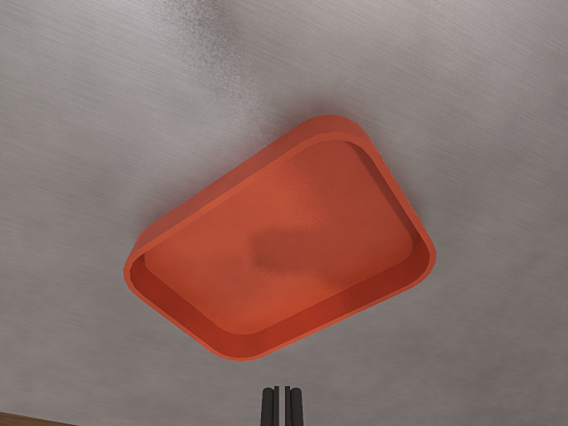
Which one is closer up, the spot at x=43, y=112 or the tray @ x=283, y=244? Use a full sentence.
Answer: Of the spot at x=43, y=112 and the tray @ x=283, y=244, nearest the camera position is the spot at x=43, y=112.
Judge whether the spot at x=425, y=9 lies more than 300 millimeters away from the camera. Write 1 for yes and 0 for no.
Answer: 0
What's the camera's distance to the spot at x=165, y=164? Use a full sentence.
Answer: The depth of the spot at x=165, y=164 is 194 millimeters.
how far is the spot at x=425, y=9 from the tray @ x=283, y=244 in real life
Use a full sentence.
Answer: The tray @ x=283, y=244 and the spot at x=425, y=9 are 135 millimeters apart.
